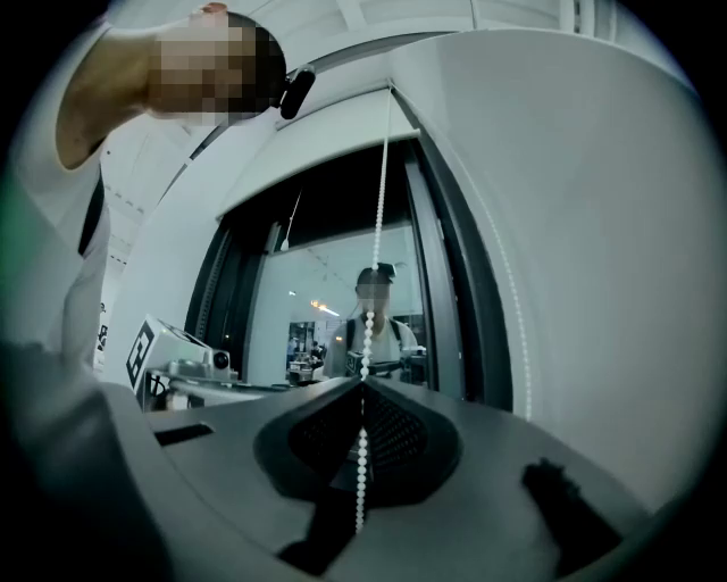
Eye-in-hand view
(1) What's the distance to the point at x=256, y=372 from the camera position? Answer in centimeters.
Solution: Roughly 53.0 centimeters from the viewpoint.
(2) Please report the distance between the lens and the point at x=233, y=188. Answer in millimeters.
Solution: Somewhere near 553 millimeters.
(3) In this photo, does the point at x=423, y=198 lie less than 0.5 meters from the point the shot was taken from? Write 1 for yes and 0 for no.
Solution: 1
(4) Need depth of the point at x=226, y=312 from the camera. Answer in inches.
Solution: That's 19.7 inches.
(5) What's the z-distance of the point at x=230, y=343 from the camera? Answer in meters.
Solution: About 0.495 meters.
